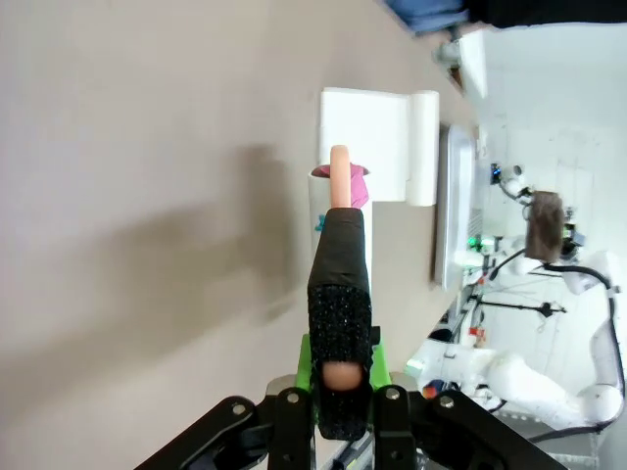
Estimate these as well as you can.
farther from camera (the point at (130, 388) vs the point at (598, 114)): The point at (598, 114)
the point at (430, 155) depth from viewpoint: 319 millimeters
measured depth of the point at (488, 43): 2908 millimeters
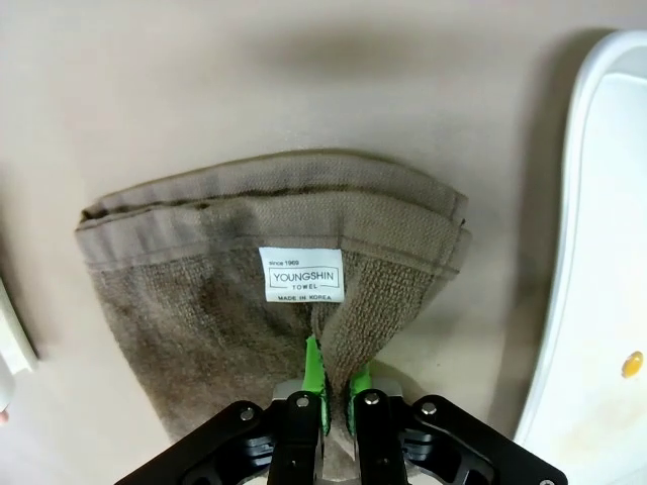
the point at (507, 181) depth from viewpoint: 127 millimeters
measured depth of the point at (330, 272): 128 millimeters
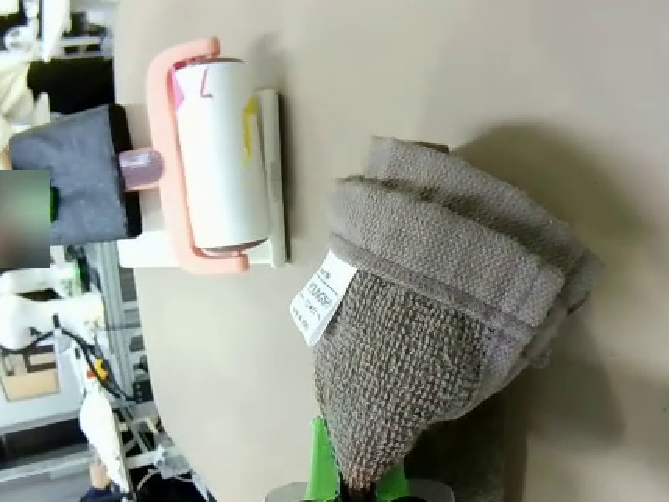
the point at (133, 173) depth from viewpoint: 335 millimeters
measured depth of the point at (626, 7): 144 millimeters
